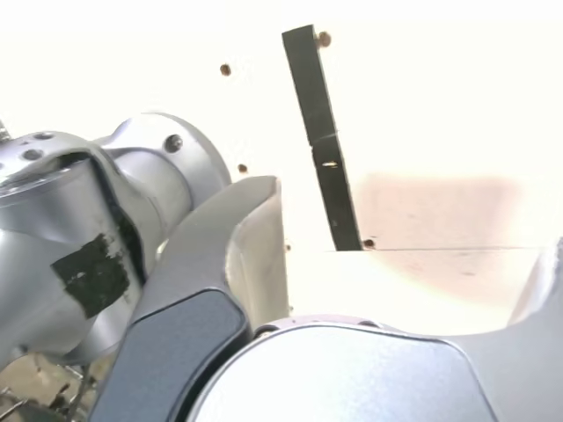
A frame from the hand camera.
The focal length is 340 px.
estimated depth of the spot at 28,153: 15.7 centimetres
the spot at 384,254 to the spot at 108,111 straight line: 23.1 centimetres
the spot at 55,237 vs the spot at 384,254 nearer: the spot at 55,237
